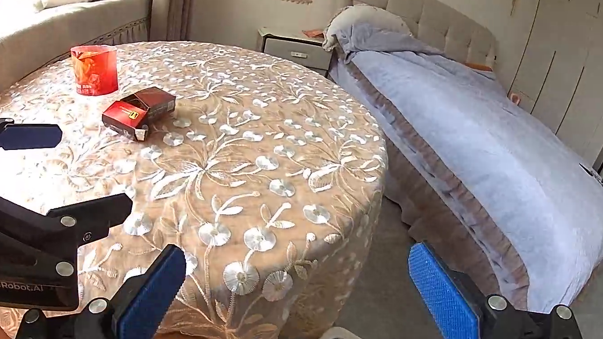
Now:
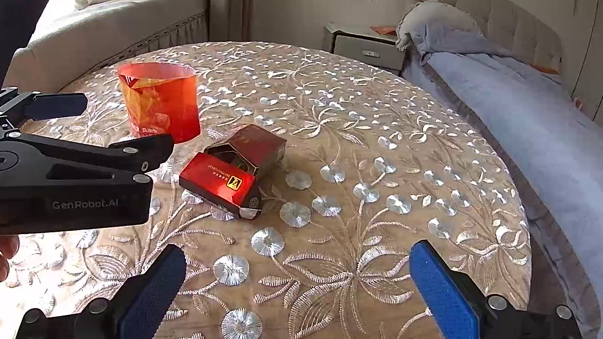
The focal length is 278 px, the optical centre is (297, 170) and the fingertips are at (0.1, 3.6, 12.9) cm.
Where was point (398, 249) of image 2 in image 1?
[241, 159]
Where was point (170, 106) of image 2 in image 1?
[100, 70]
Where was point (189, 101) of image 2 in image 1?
[111, 67]
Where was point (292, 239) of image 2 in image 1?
[167, 151]
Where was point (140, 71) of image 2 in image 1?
[84, 49]
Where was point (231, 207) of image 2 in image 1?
[129, 130]
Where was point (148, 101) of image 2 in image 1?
[87, 66]
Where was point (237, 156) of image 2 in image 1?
[139, 101]
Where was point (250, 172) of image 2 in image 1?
[145, 109]
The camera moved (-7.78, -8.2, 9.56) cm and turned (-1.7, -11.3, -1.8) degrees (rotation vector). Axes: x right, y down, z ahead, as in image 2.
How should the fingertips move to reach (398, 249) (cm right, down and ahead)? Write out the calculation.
In image 1: (241, 159)
Lens distortion: too large to triangulate
Depth ≈ 19.8 cm
Right of the camera ≈ 7.7 cm
Down from the camera ≈ 6.1 cm
Offset = (right, down, depth) − fingertips = (7.7, 6.1, 19.8) − (0.1, 3.6, 12.9) = (7.6, 2.5, 6.9) cm
Is that point where the fingertips would close? no
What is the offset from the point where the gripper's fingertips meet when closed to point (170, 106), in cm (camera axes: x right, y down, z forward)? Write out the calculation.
In image 1: (100, 70)
Lens distortion: too large to triangulate
Depth ≈ 17.8 cm
Right of the camera ≈ -9.0 cm
Down from the camera ≈ -4.5 cm
Offset = (right, down, depth) − fingertips = (-9.0, -4.5, 17.8) − (0.1, 3.6, 12.9) = (-9.1, -8.1, 4.9) cm
Is that point where the fingertips would close? no
